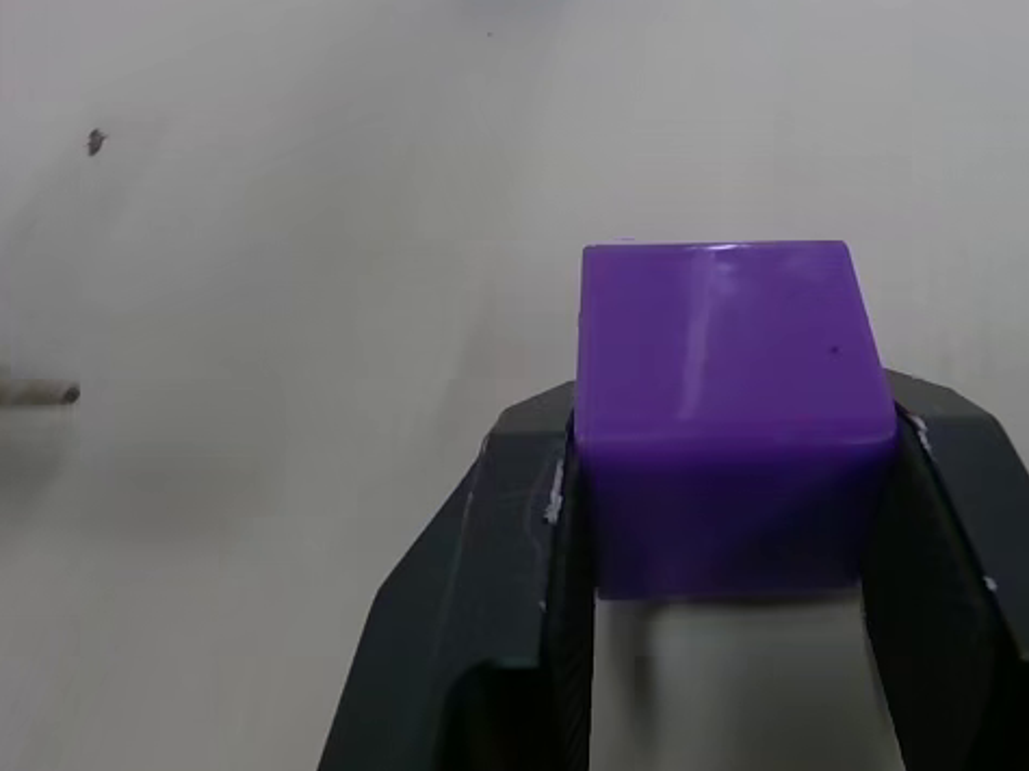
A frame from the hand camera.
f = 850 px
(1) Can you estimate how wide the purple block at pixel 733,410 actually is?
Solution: 29 mm
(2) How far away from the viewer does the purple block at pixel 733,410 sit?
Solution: 78 mm
